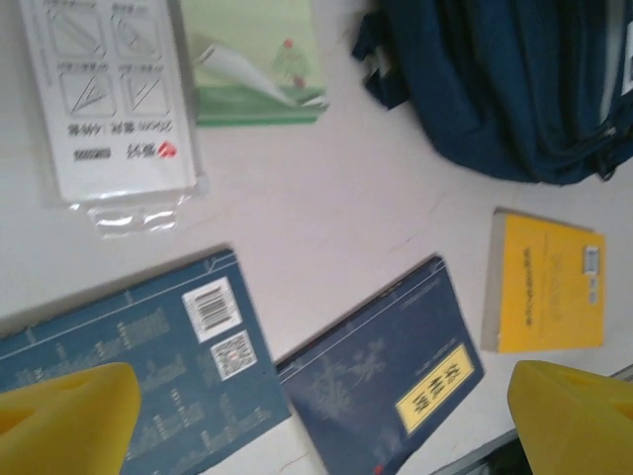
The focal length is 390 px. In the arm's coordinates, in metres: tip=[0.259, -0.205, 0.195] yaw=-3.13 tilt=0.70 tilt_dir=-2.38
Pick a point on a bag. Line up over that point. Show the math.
Bag: pixel (517, 86)
Going straight down, the gripper lands at: (179, 296)
Gap right in the picture ≈ 0.228 m
Gap up in the picture ≈ 0.145 m
Picture right, in the arm's axes = (cos(yaw), sin(yaw)) = (cos(-3.13), sin(-3.13)) = (-1.000, -0.012)
Picture up, in the arm's axes = (-sin(yaw), cos(yaw)) = (0.012, -1.000)
Move = gap right * picture right + gap up * picture up = 0.228 * (-1.000, -0.012) + 0.145 * (0.012, -1.000) = (-0.226, -0.148) m
Goal = tip + move = (0.259, -0.205) + (-0.226, -0.148) = (0.033, -0.353) m
Distance to move = sqrt((-0.226)^2 + (-0.148)^2) = 0.270 m
Lined up before the move (within 0.02 m)? 0.270 >= 0.02, so no
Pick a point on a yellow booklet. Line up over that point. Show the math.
Yellow booklet: pixel (544, 304)
Going straight down, the gripper lands at: (179, 296)
Gap right in the picture ≈ 0.382 m
Gap up in the picture ≈ -0.040 m
Picture right, in the arm's axes = (cos(yaw), sin(yaw)) = (cos(-3.13), sin(-3.13)) = (-1.000, -0.012)
Picture up, in the arm's axes = (-sin(yaw), cos(yaw)) = (0.012, -1.000)
Move = gap right * picture right + gap up * picture up = 0.382 * (-1.000, -0.012) + (-0.040) * (0.012, -1.000) = (-0.382, 0.035) m
Goal = tip + move = (0.259, -0.205) + (-0.382, 0.035) = (-0.123, -0.170) m
Distance to move = sqrt((-0.382)^2 + 0.035^2) = 0.384 m
Lined up before the move (within 0.02 m)? 0.384 >= 0.02, so no
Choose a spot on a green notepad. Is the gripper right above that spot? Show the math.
Green notepad: pixel (253, 51)
Going straight down, the gripper lands at: (179, 296)
Gap right in the picture ≈ 0.047 m
Gap up in the picture ≈ 0.157 m
Picture right, in the arm's axes = (cos(yaw), sin(yaw)) = (cos(-3.13), sin(-3.13)) = (-1.000, -0.012)
Picture up, in the arm's axes = (-sin(yaw), cos(yaw)) = (0.012, -1.000)
Move = gap right * picture right + gap up * picture up = 0.047 * (-1.000, -0.012) + 0.157 * (0.012, -1.000) = (-0.045, -0.158) m
Goal = tip + move = (0.259, -0.205) + (-0.045, -0.158) = (0.214, -0.363) m
Distance to move = sqrt((-0.045)^2 + (-0.158)^2) = 0.164 m
Lined up (within 0.02 m)? 0.164 >= 0.02, so no
